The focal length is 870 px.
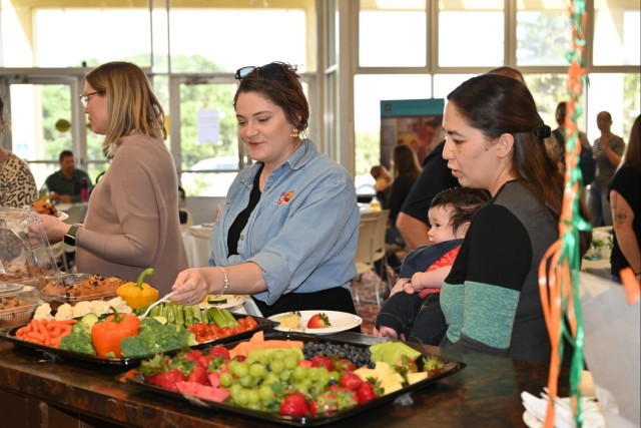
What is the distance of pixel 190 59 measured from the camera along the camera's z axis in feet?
41.8

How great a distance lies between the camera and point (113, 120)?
10.8ft

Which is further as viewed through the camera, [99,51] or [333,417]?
[99,51]

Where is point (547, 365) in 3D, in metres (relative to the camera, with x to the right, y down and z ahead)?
(0.50, 0.33, 1.92)

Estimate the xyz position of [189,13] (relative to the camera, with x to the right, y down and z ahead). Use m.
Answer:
(-1.91, -2.92, 12.73)

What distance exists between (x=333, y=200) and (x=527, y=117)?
0.75 m

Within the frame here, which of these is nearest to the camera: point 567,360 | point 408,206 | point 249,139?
point 567,360

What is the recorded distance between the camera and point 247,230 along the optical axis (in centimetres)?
279

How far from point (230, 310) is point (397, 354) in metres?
0.93

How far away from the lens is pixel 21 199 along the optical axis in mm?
3754

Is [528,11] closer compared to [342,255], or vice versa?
[342,255]

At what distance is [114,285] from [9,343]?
0.58 m

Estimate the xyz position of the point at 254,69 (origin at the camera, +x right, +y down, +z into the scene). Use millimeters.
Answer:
(-209, -460, 2785)

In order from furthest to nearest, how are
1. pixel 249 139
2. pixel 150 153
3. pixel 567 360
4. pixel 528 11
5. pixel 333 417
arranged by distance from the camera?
pixel 528 11, pixel 150 153, pixel 249 139, pixel 567 360, pixel 333 417

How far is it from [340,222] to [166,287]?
95 centimetres

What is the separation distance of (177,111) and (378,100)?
115 inches

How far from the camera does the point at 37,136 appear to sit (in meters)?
12.8

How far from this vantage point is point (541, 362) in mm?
2035

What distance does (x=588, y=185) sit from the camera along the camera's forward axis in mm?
11055

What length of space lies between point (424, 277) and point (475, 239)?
2.34ft

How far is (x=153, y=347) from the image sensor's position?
195cm

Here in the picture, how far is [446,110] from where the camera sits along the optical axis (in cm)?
220

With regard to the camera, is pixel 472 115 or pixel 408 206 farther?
pixel 408 206
